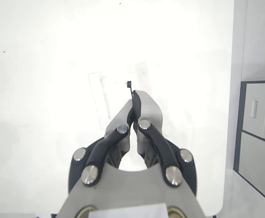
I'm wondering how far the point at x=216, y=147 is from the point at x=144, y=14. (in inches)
11.4 inches
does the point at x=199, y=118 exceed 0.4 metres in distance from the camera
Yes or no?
no
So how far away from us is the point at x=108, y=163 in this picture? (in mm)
76 millimetres
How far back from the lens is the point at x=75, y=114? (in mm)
233 millimetres
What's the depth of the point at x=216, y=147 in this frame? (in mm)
212 millimetres
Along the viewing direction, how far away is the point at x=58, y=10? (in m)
0.188 metres
